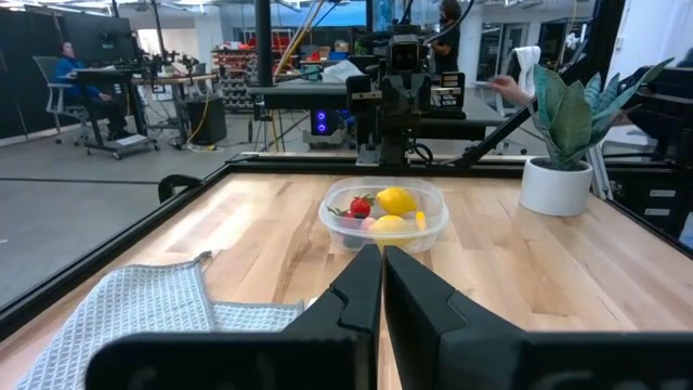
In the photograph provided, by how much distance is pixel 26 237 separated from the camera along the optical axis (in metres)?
2.348

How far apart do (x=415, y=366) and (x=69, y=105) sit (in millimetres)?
5759

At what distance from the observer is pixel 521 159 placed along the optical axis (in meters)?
0.827

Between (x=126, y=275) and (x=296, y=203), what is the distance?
32.2 centimetres

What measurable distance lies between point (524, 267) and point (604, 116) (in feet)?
0.856

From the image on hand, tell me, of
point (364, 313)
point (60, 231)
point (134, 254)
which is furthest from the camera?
point (60, 231)

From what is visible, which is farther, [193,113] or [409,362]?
[193,113]

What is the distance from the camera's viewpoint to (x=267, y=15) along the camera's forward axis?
894 mm

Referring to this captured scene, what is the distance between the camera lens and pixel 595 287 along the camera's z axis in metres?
0.417

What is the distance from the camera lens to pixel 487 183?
29.56 inches

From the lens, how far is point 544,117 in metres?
0.548

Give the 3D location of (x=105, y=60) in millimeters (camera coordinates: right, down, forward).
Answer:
(-3086, -1758, 4389)

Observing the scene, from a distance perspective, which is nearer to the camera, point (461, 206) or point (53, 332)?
point (53, 332)

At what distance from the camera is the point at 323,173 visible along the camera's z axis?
0.853 m

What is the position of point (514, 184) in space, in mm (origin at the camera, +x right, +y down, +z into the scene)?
(350, -30, 738)

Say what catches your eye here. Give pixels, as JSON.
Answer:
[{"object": "tupperware", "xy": [386, 215]}]

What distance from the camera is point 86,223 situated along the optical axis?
2.537 metres

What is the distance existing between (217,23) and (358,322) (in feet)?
19.018
